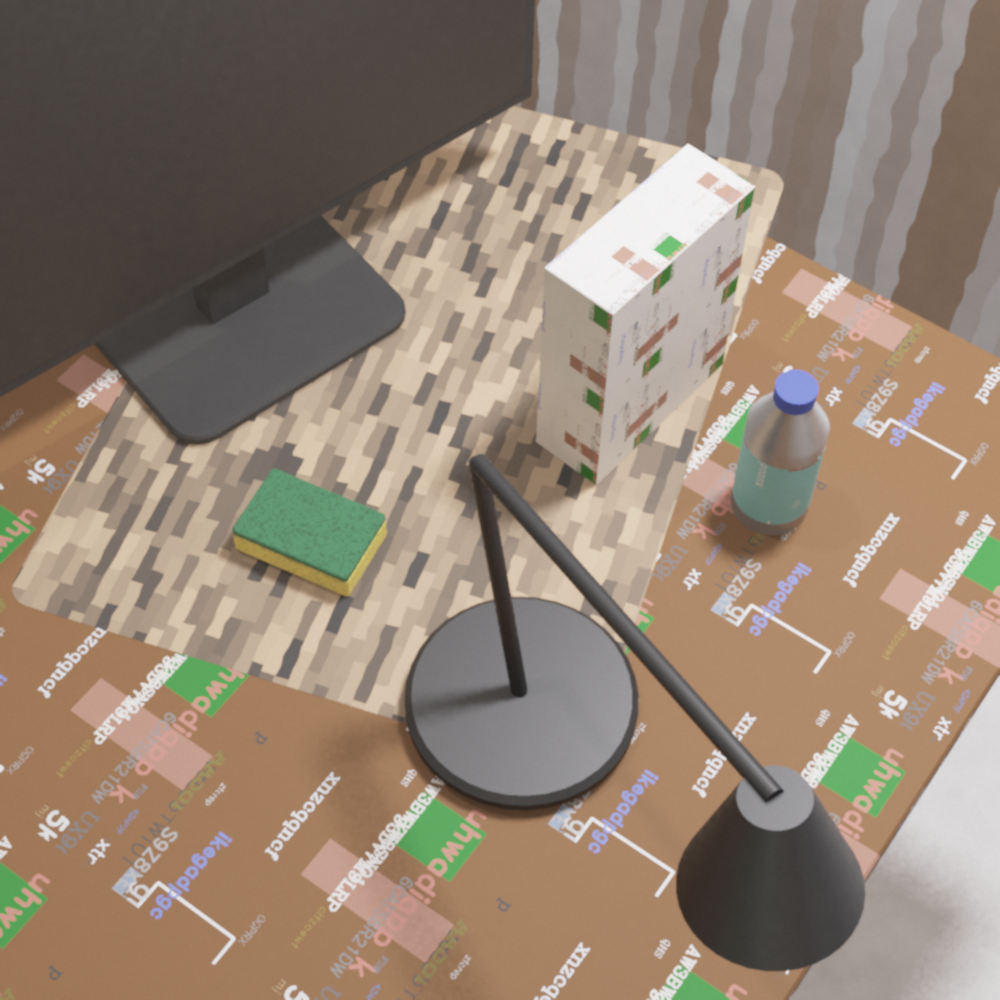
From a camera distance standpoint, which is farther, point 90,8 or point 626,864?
point 626,864

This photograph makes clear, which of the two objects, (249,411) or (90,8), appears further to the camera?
(249,411)

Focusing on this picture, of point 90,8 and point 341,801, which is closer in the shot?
point 90,8

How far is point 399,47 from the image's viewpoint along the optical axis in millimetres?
1403

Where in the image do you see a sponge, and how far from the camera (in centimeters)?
(310,531), 137.7 centimeters

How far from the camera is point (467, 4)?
4.661 ft

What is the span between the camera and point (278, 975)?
1220 millimetres

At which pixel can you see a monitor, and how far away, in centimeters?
(215, 174), 136.6 centimeters

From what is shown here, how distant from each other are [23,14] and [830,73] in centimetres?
92.6

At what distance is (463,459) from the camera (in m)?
1.447

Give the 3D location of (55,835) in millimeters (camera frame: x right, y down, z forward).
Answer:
(-301, 227, 1272)

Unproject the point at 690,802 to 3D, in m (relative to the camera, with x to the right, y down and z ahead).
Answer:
(0.131, 0.208, 1.291)

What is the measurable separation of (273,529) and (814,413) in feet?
1.312

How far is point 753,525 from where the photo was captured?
1408 mm

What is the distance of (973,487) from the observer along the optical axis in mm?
1438

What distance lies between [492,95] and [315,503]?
0.378 m

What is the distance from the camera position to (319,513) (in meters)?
1.385

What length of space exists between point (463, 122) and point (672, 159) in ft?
0.798

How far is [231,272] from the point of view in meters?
1.473
